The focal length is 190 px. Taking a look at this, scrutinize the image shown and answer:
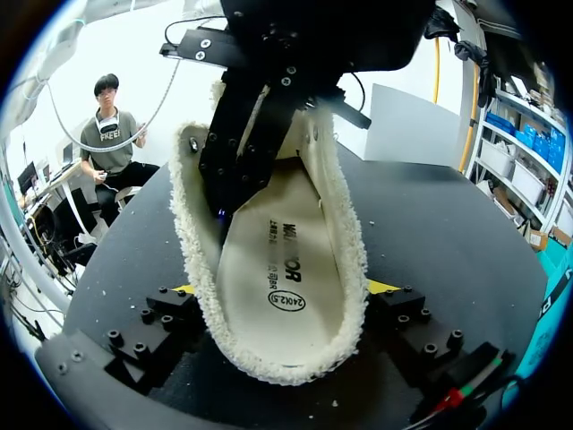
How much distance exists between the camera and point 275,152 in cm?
10.8

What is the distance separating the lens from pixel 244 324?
0.067 m

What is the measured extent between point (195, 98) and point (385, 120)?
1.338 m

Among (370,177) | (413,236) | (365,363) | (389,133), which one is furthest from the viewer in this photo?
(389,133)

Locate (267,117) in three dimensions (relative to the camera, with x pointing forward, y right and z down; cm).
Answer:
(9.5, -1.1, -5.3)

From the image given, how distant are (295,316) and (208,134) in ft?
0.350

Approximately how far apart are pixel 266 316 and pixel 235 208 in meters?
0.075

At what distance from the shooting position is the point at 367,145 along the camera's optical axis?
29.1 centimetres

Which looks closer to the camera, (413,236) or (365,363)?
(365,363)

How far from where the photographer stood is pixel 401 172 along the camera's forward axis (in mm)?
275

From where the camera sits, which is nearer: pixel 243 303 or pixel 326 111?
pixel 243 303

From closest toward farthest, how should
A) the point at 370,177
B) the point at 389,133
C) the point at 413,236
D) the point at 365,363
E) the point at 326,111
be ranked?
the point at 365,363, the point at 326,111, the point at 413,236, the point at 370,177, the point at 389,133

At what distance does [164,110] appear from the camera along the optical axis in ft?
3.485

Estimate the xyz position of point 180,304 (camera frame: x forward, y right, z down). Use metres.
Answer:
(0.062, -0.044, 0.037)

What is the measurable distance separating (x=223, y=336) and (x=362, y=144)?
0.334 metres

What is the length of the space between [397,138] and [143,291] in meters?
0.414

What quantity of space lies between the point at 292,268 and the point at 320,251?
0.022 meters

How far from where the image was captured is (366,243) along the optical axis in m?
0.153

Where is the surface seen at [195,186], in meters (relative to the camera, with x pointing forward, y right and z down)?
(0.104, -0.056, -0.016)

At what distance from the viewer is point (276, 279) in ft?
0.303

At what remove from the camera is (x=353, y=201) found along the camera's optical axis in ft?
0.673

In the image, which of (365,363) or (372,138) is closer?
(365,363)

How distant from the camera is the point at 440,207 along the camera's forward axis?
0.195 m
